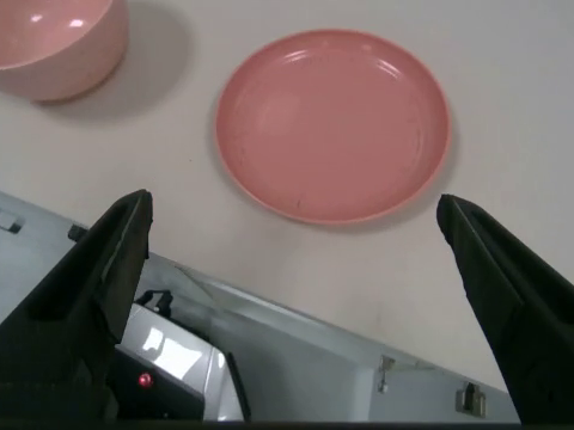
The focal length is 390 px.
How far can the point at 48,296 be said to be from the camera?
0.258 feet

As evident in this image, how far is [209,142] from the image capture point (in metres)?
0.314

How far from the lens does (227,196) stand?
29.4 centimetres

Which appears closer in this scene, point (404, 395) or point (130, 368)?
point (404, 395)

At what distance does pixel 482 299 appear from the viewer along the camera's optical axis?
3.96 inches

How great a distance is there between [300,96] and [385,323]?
0.194 meters

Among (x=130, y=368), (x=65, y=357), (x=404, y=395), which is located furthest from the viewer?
(x=130, y=368)

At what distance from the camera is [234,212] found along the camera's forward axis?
28.9cm

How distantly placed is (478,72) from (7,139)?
1.346 feet

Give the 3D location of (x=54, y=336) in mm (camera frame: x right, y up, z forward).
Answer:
(-44, -23, 70)

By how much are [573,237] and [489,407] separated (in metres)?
0.150

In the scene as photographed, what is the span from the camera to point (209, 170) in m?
0.303

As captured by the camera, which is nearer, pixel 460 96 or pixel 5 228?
pixel 460 96

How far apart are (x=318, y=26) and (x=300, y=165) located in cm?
15.4

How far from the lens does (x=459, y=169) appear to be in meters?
0.306

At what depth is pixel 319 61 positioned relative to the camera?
33.5cm

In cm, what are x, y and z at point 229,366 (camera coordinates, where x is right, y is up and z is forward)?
(-14.5, -37.6, 96.3)

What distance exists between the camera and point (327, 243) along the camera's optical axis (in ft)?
0.919

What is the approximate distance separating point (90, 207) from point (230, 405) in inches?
31.26

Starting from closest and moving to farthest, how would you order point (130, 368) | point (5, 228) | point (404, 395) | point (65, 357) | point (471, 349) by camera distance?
point (65, 357) → point (471, 349) → point (404, 395) → point (130, 368) → point (5, 228)

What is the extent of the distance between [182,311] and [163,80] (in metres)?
0.807

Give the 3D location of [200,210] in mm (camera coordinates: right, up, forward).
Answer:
(-65, 3, 289)

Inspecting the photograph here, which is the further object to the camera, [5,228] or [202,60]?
[5,228]
